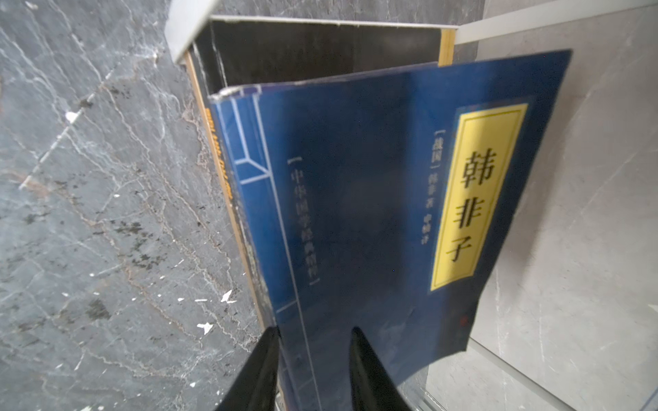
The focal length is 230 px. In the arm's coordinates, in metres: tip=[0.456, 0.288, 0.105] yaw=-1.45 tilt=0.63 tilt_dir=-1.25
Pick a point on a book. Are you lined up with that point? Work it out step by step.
Book: pixel (375, 167)
Spot straight below the gripper: (236, 244)
Error right in the image ≈ 0.026 m
Error up in the image ≈ 0.063 m
Image right, in the arm's axes = (cos(yaw), sin(yaw)) = (cos(-1.45), sin(-1.45)) = (0.121, -0.993)
Image up, in the arm's axes = (-sin(yaw), cos(yaw)) = (0.993, 0.121)
Move = error right × image right + error up × image up = 0.026 × (0.121, -0.993) + 0.063 × (0.993, 0.121) = (0.066, -0.018) m
Target = tip + move = (0.456, 0.288) + (0.066, -0.018) = (0.522, 0.270) m
Length of the move = √(0.066² + (-0.018)²) = 0.068 m
Lined up (within 0.02 m)? 0.068 ≥ 0.02, so no
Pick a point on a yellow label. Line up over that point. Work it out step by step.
Yellow label: pixel (487, 129)
Spot straight below the gripper: (236, 244)
Error right in the image ≈ 0.075 m
Error up in the image ≈ 0.075 m
Image right, in the arm's axes = (cos(yaw), sin(yaw)) = (cos(-1.45), sin(-1.45)) = (0.121, -0.993)
Image up, in the arm's axes = (-sin(yaw), cos(yaw)) = (0.993, 0.121)
Move = error right × image right + error up × image up = 0.075 × (0.121, -0.993) + 0.075 × (0.993, 0.121) = (0.084, -0.065) m
Target = tip + move = (0.456, 0.288) + (0.084, -0.065) = (0.540, 0.223) m
Length of the move = √(0.084² + (-0.065)²) = 0.106 m
Already lined up (within 0.02 m)? 0.106 ≥ 0.02, so no
